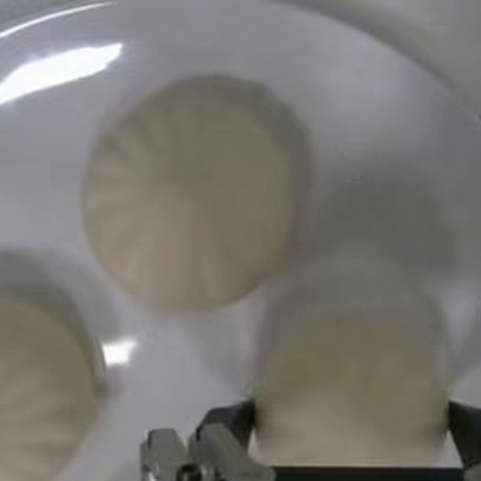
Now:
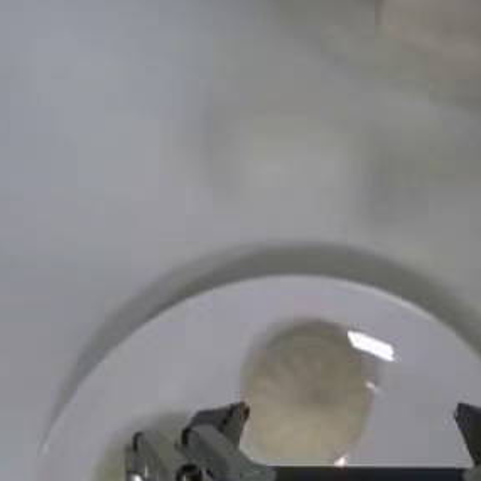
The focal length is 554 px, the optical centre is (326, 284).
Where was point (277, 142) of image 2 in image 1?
out of view
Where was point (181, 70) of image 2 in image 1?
out of view
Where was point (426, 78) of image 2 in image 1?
out of view
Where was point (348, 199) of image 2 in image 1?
out of view
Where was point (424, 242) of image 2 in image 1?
out of view
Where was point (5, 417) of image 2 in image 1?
out of view
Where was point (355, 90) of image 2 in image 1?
out of view
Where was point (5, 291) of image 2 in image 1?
out of view
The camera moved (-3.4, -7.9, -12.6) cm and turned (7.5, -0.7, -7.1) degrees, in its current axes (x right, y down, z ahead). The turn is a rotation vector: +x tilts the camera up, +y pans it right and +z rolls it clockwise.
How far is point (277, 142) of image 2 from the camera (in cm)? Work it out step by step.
Match in image 1: out of view, so can't triangulate
Estimated depth ≈ 36.5 cm
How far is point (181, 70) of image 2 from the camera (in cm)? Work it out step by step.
Match in image 1: out of view, so can't triangulate
Estimated depth ≈ 35.9 cm
